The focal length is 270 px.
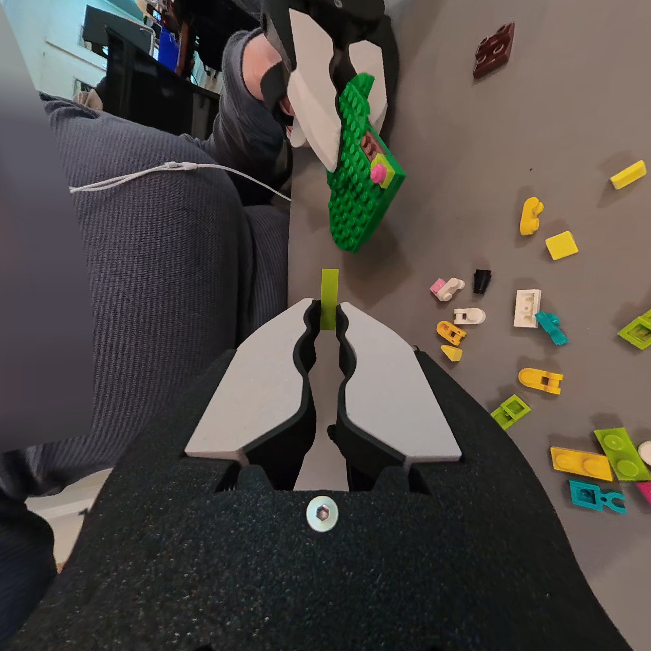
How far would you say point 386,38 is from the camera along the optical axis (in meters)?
0.187

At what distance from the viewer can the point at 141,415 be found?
0.696 ft

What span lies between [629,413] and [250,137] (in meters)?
0.344

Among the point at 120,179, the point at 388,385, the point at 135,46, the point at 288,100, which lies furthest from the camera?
the point at 135,46

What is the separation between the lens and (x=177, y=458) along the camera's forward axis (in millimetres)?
62

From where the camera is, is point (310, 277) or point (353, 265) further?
point (310, 277)

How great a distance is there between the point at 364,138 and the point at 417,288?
0.284ft

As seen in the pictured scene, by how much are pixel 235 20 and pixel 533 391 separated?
2.625 m

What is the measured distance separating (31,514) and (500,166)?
403 millimetres

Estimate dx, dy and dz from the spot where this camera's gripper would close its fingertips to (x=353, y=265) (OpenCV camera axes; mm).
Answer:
(22, -37, 72)

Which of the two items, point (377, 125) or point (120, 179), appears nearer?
point (377, 125)

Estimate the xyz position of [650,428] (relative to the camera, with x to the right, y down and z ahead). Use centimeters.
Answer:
(10.7, 3.4, 9.0)

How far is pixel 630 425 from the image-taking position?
0.308ft

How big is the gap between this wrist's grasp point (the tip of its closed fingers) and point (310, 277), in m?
0.128

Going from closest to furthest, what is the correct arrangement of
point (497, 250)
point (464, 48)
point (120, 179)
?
1. point (497, 250)
2. point (464, 48)
3. point (120, 179)

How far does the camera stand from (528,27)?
12.9 cm

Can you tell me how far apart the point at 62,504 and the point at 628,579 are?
5188 millimetres

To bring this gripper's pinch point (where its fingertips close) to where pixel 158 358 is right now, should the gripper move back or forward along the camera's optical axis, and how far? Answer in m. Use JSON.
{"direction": "forward", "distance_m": 0.069}

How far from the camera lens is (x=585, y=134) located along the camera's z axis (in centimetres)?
10.9

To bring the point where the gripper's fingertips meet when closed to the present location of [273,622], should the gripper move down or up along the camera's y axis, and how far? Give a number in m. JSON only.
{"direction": "down", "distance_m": 0.051}

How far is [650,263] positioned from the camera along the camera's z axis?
0.093 meters

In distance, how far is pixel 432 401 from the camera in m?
0.076

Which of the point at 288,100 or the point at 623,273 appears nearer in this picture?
the point at 623,273

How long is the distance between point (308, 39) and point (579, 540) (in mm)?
276

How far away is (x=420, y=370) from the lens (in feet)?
0.283

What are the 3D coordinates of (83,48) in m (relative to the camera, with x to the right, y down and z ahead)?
(-2.986, -3.413, 3.372)

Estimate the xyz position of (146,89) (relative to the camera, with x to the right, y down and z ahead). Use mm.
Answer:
(-928, -1222, 1414)
